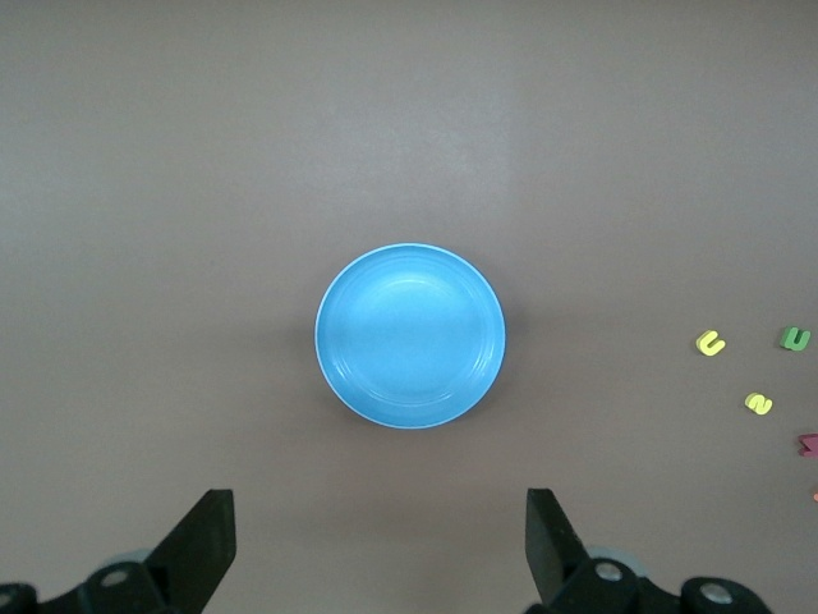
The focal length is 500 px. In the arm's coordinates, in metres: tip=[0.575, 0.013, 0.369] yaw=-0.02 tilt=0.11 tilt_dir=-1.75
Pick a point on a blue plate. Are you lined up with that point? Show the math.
Blue plate: at (410, 329)
Where the gripper would land: (409, 303)
Offset right in the picture ≈ 0.002 m
Offset up in the picture ≈ -0.029 m
Picture right, in the arm's axes = (cos(yaw), sin(yaw)) = (cos(-0.02), sin(-0.02)) = (1.000, -0.020)
Picture up, in the arm's axes = (-sin(yaw), cos(yaw)) = (0.020, 1.000)
Move = offset right × picture right + offset up × picture up = 0.002 × (1.000, -0.020) + (-0.029) × (0.020, 1.000) = (0.001, -0.029) m
New position = tip + move = (0.575, 0.013) + (0.001, -0.029) = (0.576, -0.016) m
Distance to move = √(0.001² + (-0.029)²) = 0.029 m
Lined up (within 0.02 m)? 0.029 ≥ 0.02, so no
